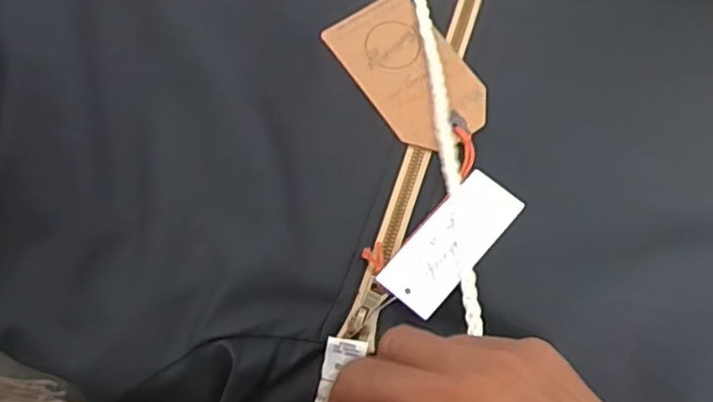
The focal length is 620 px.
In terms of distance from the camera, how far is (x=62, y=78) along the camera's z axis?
0.317m

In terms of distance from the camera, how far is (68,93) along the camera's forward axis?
0.317 metres

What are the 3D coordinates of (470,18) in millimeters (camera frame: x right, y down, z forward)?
(67, -107, 365)

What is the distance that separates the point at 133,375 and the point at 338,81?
18.9 cm

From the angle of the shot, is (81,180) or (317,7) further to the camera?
(317,7)

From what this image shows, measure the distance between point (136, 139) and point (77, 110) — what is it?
1.26 inches

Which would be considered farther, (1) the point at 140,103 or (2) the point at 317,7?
(2) the point at 317,7

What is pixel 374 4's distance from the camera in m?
0.369

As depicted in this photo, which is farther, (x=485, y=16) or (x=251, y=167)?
(x=485, y=16)

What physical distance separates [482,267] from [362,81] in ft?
0.412

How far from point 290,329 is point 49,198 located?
137 millimetres

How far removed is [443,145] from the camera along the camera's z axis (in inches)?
12.85

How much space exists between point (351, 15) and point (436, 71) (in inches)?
2.49

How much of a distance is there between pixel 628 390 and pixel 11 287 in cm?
30.3

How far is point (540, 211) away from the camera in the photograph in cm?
32.1

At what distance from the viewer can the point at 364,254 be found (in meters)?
0.311

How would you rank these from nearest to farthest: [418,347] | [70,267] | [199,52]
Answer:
[418,347]
[70,267]
[199,52]

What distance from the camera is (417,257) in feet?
1.004

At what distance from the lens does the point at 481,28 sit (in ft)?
1.194

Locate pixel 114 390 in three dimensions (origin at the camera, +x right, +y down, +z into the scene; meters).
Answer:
(-0.116, 0.091, 0.295)

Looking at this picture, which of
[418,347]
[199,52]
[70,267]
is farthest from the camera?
[199,52]

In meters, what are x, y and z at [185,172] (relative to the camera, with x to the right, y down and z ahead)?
(-0.088, -0.014, 0.318)

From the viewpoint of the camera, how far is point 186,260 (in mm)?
307
